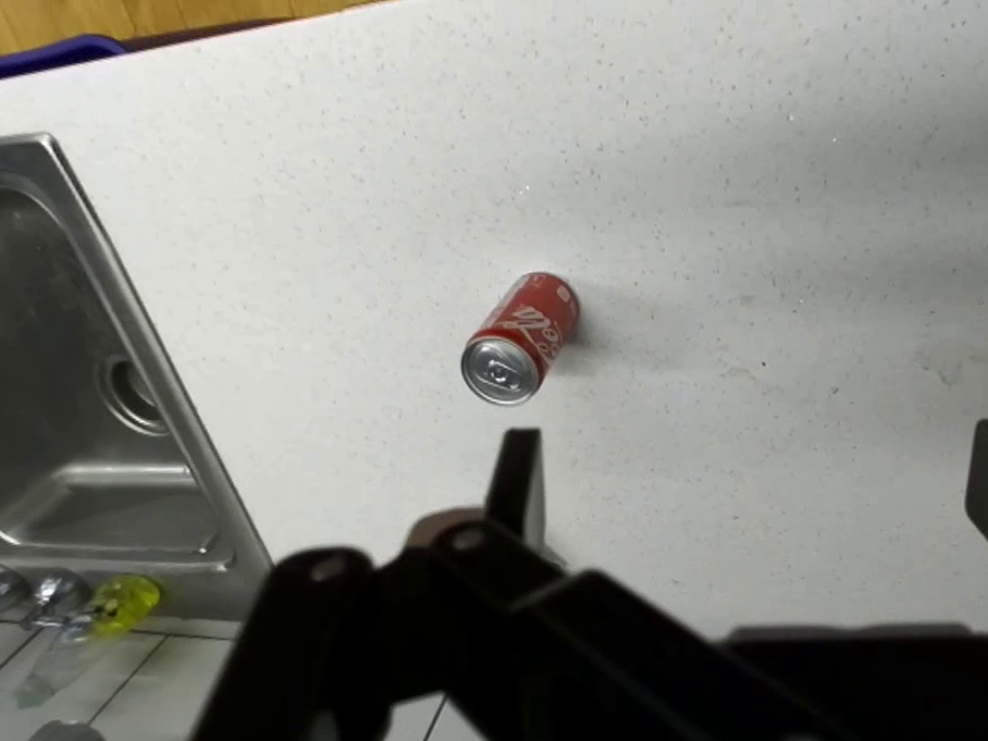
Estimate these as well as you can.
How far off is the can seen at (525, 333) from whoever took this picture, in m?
0.531 m
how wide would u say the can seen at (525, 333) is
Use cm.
5.3 cm
